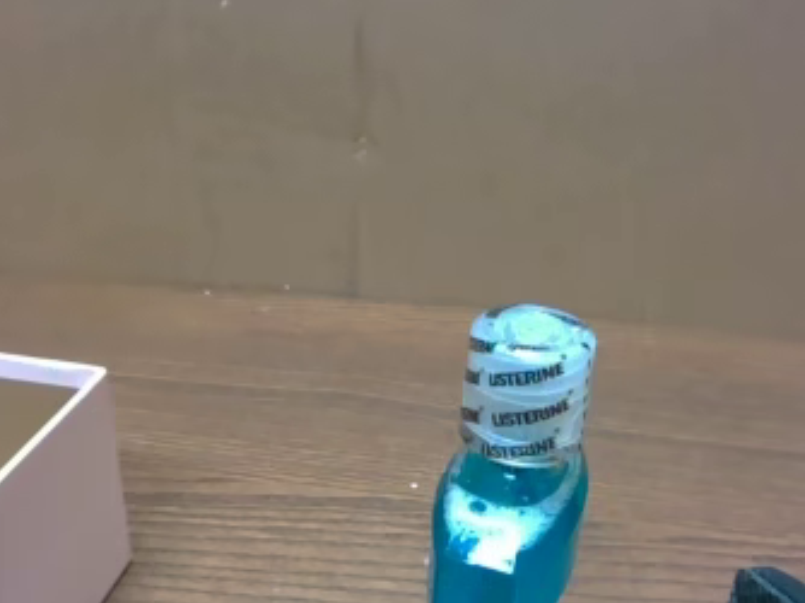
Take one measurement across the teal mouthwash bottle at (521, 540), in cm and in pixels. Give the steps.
Real size ≈ 3.7 cm
Endpoints: (432, 525), (575, 550)
Size in pixels = √((575 - 432)² + (550 - 525)²) = 145 px
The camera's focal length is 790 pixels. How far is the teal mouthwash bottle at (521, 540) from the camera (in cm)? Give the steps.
Depth = focal length × real size / size in pixels = 790 × 3.7 / 145 = 20.2 cm
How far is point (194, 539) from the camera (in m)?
0.38
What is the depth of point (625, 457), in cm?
44.4
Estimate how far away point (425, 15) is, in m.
0.54
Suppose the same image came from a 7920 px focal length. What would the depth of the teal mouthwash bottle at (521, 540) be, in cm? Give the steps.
Depth = focal length × real size / size in pixels = 7920 × 3.7 / 145 = 202.1 cm
